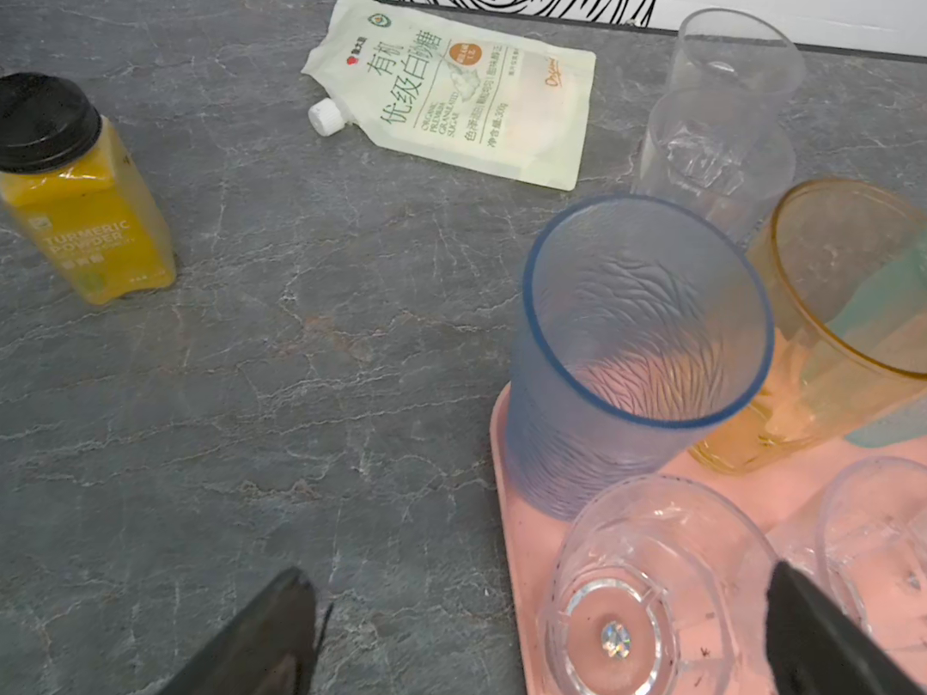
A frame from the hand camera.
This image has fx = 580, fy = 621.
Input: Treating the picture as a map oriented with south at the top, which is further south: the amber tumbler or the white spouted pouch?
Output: The white spouted pouch.
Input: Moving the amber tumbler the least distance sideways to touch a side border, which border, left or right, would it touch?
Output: Right.
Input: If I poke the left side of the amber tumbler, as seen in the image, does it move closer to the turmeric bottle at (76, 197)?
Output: No.
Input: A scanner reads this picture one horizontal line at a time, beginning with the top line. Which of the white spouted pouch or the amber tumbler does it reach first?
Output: The white spouted pouch.
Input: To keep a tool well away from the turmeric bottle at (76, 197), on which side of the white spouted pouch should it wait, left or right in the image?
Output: Right.
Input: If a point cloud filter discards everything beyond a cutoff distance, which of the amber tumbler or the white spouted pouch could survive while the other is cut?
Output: The amber tumbler.
